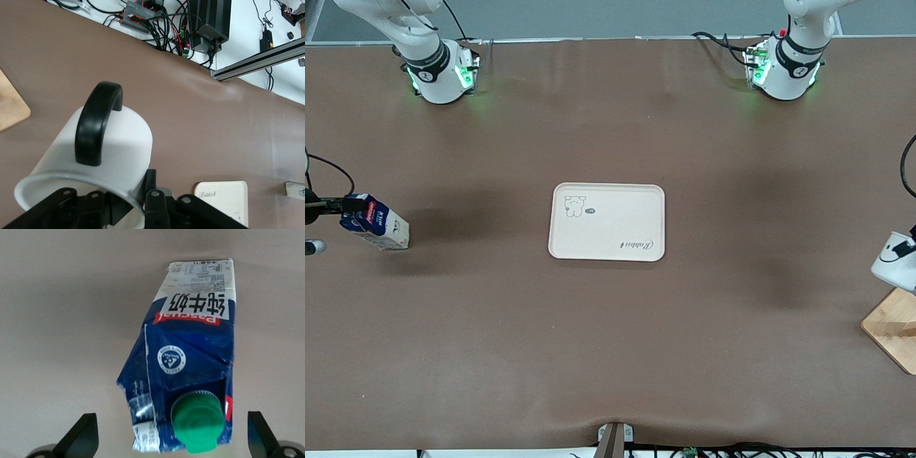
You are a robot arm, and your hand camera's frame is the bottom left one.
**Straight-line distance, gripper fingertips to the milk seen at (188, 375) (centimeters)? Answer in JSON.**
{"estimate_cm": 4}

